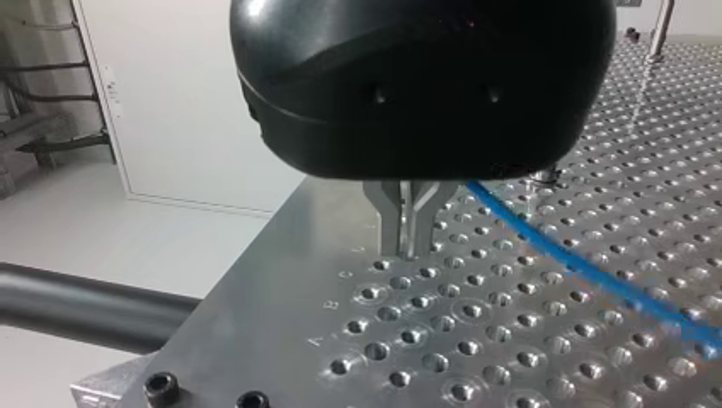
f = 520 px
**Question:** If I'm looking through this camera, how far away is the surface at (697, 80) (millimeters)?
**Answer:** The estimated depth of the surface at (697, 80) from the camera is 473 mm.

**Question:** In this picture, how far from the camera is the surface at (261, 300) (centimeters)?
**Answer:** The camera is separated from the surface at (261, 300) by 20.3 cm.

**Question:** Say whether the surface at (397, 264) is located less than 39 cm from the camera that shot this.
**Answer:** Yes.

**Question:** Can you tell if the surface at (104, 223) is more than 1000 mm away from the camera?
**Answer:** Yes.

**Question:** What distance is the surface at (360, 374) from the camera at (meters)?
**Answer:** The surface at (360, 374) sits 0.170 m from the camera.

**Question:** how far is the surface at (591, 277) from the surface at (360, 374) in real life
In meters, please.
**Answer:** The distance of the surface at (360, 374) from the surface at (591, 277) is about 0.108 m.

